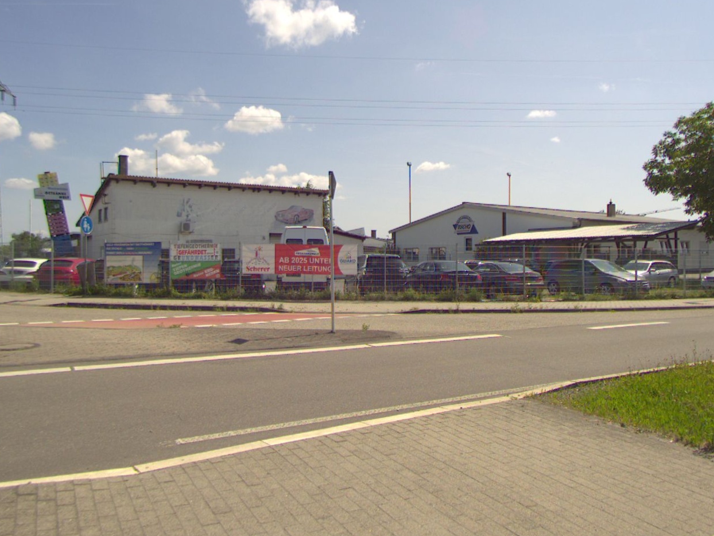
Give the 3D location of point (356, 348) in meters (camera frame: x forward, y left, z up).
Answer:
(8.87, 0.02, -1.20)

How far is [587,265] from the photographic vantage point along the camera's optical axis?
21264mm

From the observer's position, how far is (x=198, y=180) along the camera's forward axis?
33297mm

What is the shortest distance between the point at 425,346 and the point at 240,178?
27679 millimetres

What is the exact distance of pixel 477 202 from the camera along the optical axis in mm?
48016

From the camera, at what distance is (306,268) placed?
19.5 metres

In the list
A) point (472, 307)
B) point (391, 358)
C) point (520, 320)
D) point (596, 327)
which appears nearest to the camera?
point (391, 358)

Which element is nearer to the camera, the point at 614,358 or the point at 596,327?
the point at 614,358

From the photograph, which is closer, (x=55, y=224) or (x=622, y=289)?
(x=622, y=289)

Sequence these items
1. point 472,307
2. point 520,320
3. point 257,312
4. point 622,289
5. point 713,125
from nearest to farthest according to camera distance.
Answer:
point 520,320 < point 257,312 < point 472,307 < point 622,289 < point 713,125

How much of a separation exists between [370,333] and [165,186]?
2558cm

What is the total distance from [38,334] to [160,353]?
2.98 meters

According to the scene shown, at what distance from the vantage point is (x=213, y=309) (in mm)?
15300

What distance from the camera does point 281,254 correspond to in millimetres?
19468

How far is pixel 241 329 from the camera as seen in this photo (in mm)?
10391

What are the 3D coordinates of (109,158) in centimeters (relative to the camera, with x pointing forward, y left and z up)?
(3091, 1383, 588)

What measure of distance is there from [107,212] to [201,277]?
47.8 ft

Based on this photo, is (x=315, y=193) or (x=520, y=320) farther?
(x=315, y=193)

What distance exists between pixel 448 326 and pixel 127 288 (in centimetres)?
1280

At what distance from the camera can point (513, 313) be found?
15.0 m

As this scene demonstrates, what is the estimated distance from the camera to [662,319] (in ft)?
45.3

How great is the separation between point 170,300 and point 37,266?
816cm

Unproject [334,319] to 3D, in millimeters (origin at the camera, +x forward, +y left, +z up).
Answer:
(12892, 518, -1120)
